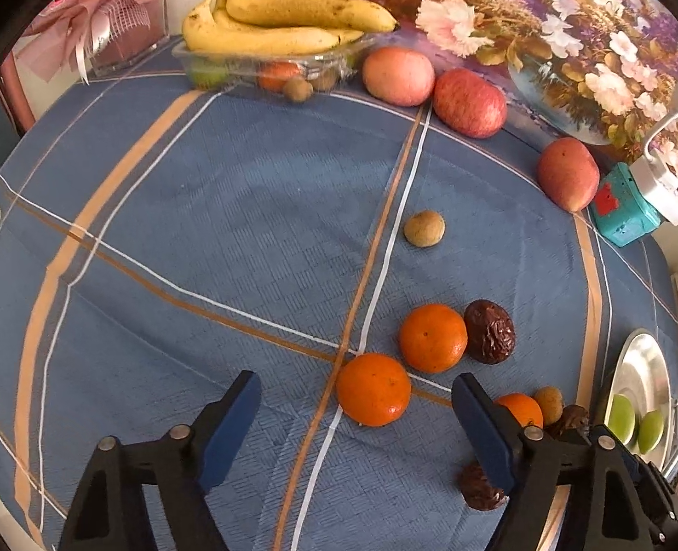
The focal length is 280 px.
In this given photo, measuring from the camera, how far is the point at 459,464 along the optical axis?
0.13 meters

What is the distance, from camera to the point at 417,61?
20.2cm

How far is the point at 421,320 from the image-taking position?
5.37 inches

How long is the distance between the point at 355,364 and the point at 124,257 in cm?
16.2

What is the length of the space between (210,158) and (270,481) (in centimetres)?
21.7

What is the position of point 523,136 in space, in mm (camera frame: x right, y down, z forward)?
(224, -179, 265)

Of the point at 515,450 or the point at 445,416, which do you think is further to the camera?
the point at 445,416

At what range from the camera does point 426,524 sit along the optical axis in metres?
0.11

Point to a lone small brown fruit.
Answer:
[424,228]

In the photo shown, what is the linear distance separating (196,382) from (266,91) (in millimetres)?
247

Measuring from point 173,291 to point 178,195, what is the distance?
0.07 metres

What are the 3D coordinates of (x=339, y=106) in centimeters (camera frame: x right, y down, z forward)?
(-0.2, -15.5, 22.6)

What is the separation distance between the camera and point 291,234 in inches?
6.70

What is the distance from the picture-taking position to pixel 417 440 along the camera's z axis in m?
0.13

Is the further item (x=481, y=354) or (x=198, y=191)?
(x=198, y=191)

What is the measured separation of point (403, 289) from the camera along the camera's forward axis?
167mm

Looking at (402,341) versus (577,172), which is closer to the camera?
(402,341)

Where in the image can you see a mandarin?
[373,389]

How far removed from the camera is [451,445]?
133mm
